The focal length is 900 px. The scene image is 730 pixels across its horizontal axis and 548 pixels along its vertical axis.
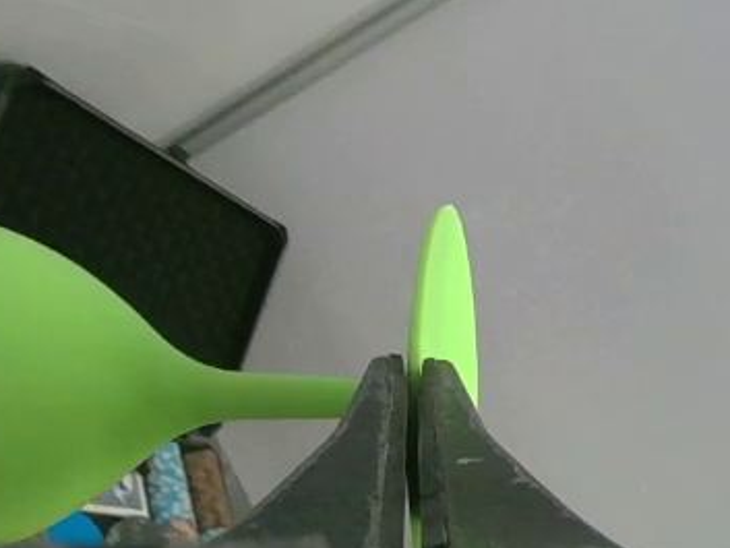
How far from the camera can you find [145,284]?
0.733 meters

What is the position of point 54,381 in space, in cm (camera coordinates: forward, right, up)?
(15.3, -5.1, -1.8)

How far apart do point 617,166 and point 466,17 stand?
20.7 cm

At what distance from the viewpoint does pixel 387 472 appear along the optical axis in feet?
0.312

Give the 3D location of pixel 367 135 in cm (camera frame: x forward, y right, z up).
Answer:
(90.8, 0.4, 14.1)

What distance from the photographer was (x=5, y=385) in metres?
0.149

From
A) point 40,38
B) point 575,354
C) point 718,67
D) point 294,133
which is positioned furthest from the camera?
point 294,133

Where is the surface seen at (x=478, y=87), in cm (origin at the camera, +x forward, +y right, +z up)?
(86.7, 11.3, 18.2)

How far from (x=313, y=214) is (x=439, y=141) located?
15.3 centimetres

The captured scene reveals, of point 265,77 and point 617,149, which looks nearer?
point 617,149

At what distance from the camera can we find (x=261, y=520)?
0.083m

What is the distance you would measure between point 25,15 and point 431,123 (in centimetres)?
41.4

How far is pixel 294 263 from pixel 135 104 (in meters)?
0.233

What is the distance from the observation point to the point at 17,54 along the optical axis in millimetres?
625

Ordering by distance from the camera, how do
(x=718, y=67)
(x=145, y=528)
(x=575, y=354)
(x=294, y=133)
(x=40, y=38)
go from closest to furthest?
(x=40, y=38) → (x=145, y=528) → (x=718, y=67) → (x=575, y=354) → (x=294, y=133)

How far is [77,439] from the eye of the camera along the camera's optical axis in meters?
0.155

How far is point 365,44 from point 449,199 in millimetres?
175

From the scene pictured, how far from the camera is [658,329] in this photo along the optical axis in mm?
833

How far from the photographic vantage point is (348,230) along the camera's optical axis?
0.923 metres

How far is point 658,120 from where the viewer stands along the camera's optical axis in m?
0.816

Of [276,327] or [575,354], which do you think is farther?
[276,327]

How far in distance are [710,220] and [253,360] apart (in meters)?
0.489

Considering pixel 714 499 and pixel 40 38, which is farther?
pixel 714 499
